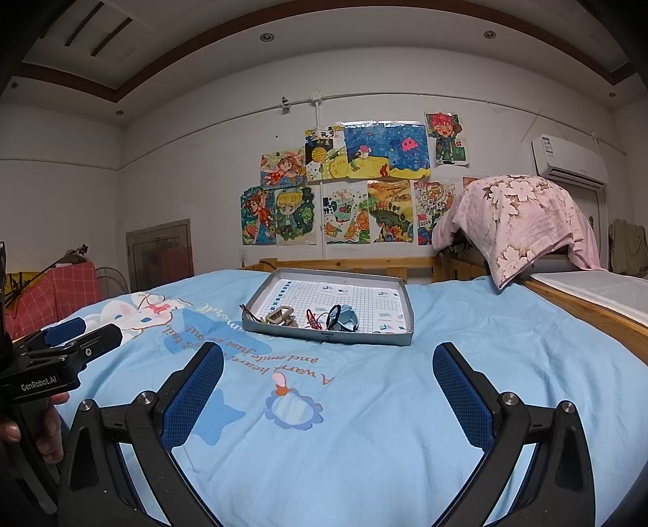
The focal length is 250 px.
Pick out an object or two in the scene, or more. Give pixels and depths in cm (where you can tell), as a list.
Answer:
- pink floral cloth (523, 215): 55.3 cm
- wooden headboard (365, 264): 142.7 cm
- wooden side rail (587, 312)

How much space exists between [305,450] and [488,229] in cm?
75.6

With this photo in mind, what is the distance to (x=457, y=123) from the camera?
1206 mm

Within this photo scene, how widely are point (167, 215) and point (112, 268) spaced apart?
83.2 cm

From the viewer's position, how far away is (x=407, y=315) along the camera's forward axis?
1.754 feet

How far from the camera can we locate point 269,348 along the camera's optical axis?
1.444 ft

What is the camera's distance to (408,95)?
123.5 cm

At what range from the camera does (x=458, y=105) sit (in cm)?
117.8

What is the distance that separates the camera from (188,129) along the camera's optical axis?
1566mm

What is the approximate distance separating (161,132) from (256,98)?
3.343 feet

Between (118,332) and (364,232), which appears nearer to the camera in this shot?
(118,332)

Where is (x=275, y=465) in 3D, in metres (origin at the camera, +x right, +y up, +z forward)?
(-0.046, -0.172, 0.173)

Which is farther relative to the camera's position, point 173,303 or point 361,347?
point 173,303

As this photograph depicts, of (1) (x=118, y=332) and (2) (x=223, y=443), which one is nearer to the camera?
(1) (x=118, y=332)

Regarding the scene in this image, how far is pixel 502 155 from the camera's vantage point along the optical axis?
1174mm

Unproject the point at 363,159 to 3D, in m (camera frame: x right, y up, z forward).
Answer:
(0.224, 0.684, 1.368)

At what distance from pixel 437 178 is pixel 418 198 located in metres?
0.175

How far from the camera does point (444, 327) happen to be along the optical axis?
1.488ft
